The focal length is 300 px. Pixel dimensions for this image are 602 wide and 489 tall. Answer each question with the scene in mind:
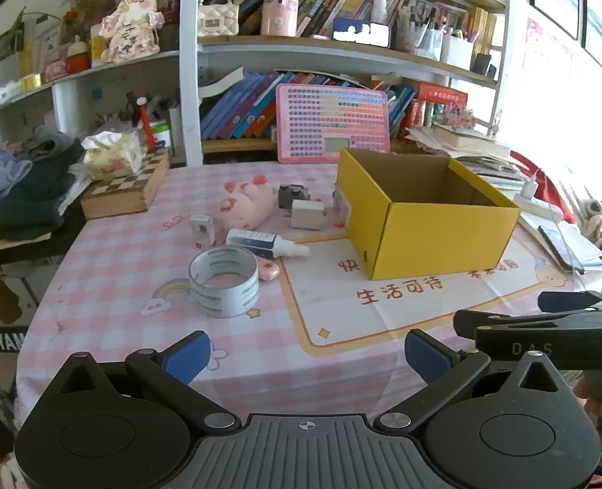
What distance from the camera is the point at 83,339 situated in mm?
281

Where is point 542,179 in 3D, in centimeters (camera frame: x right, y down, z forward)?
(102.9, -29.7, 95.3)

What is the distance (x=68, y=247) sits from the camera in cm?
45.5

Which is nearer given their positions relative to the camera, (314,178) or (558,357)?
(558,357)

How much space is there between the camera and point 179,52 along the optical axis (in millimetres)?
558

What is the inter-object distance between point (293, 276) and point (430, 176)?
361mm

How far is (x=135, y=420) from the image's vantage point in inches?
2.06

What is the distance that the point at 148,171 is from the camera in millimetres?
581

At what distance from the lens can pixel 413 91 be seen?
813 mm

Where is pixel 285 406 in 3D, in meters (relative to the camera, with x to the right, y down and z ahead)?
(-0.018, 0.180, 0.300)

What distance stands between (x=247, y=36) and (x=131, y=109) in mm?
466

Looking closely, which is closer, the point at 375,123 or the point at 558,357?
the point at 558,357

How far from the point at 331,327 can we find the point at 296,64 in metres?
0.85

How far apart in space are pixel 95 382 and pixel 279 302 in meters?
0.30

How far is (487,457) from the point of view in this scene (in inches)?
1.52

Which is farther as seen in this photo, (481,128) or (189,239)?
(481,128)

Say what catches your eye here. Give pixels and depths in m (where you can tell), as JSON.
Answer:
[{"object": "chessboard box", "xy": [127, 188], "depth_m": 0.510}, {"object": "tissue pack", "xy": [112, 154], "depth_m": 0.515}, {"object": "tape roll", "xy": [224, 282]}, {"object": "white block", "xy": [307, 214], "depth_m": 0.481}, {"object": "small white box", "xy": [202, 230], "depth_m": 0.414}, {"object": "open yellow cardboard box", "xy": [440, 236], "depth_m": 0.372}]

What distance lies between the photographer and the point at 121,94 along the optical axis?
0.80m
